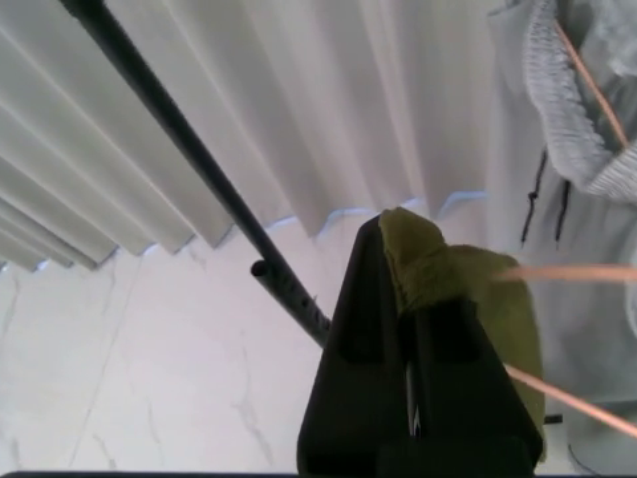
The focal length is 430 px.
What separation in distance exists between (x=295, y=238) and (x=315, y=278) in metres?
0.190

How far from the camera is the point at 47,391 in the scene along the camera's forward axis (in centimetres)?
149.6

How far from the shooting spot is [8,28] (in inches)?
37.88

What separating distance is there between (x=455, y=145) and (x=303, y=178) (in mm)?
469

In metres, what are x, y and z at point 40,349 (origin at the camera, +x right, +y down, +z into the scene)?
(-0.986, 0.396, 1.610)

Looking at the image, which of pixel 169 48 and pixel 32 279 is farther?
pixel 32 279

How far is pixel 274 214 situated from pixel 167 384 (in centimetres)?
63.9

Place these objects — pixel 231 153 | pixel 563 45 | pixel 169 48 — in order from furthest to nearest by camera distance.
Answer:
1. pixel 231 153
2. pixel 169 48
3. pixel 563 45

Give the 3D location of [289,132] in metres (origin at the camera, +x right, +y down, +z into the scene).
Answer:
(-0.076, -0.299, 1.220)

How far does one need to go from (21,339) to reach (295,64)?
56.75 inches

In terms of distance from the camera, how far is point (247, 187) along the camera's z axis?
1413 mm

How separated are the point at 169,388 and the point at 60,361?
47.4 cm

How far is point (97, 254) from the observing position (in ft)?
5.619

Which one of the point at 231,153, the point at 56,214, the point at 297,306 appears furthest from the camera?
the point at 56,214

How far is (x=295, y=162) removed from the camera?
4.246 feet

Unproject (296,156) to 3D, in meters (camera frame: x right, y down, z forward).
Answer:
(-0.060, -0.244, 1.281)

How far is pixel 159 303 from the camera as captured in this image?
1556mm

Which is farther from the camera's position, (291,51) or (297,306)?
(291,51)

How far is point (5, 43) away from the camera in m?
1.005

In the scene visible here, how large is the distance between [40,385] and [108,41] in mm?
1577

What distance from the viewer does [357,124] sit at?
3.888 feet

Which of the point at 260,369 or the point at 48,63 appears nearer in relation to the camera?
the point at 48,63

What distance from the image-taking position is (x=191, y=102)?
1130 mm
